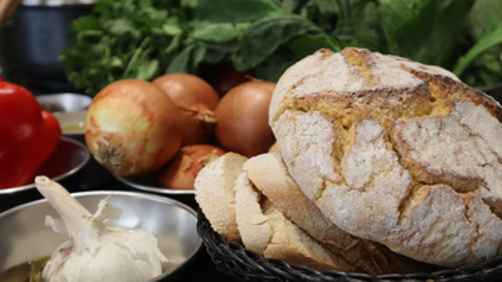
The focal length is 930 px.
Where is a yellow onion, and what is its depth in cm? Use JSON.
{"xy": [132, 127], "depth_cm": 83.8}
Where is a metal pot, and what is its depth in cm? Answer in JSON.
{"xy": [52, 27], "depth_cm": 118.8}
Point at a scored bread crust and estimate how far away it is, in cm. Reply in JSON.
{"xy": [403, 154], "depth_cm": 67.3}
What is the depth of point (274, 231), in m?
0.68
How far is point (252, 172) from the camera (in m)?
0.70
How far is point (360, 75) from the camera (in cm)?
71.8
